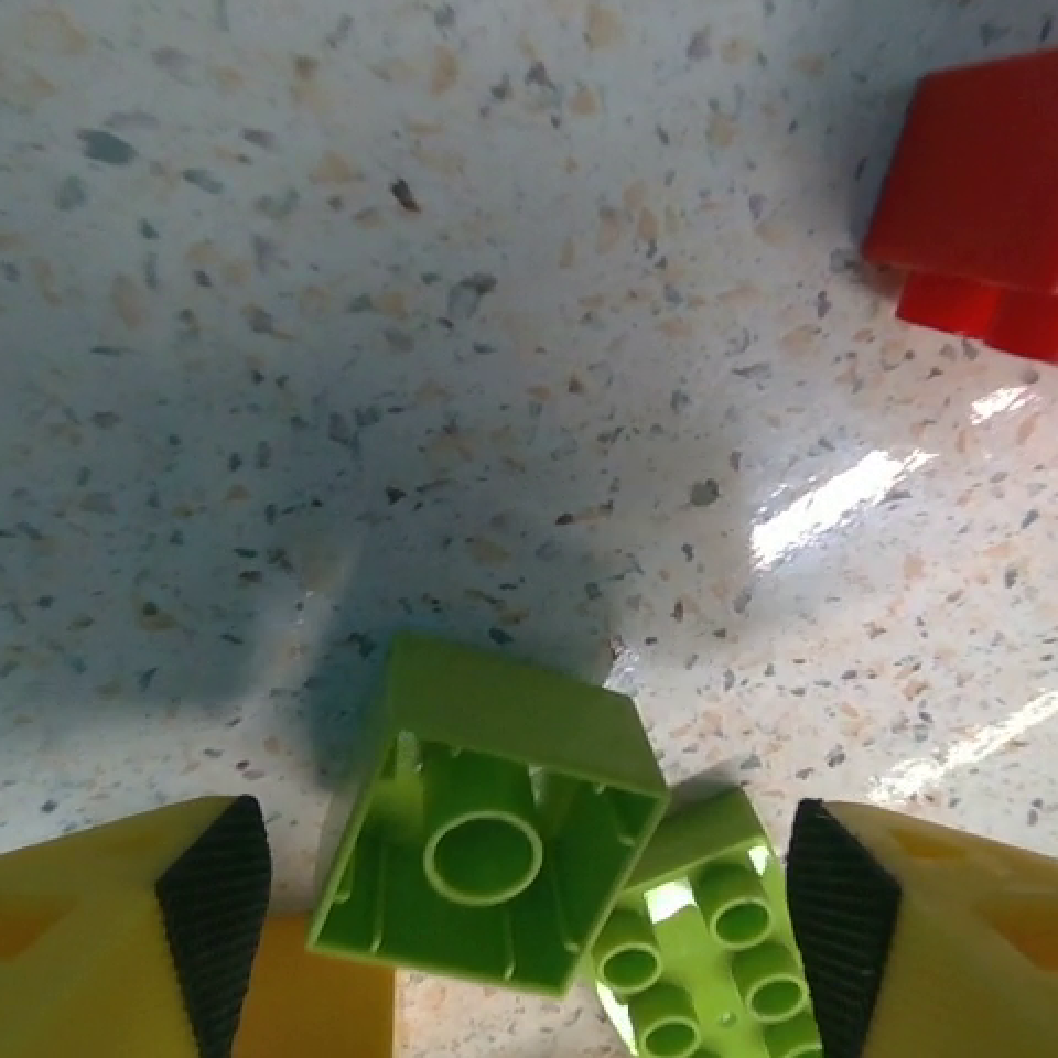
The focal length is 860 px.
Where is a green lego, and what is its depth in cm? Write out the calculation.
Location: (503, 803)
Opposite edges: (446, 973), (543, 671)
Size in the image = sqrt((543 - 446)^2 + (973 - 671)^2) = 317 px
True size: about 3.6 cm
Depth = focal length * true size / size in the image = 860 * 3.6 / 317 = 9.8 cm
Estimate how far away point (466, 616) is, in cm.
10.7
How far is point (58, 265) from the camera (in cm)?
8.7
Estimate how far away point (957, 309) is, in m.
0.083
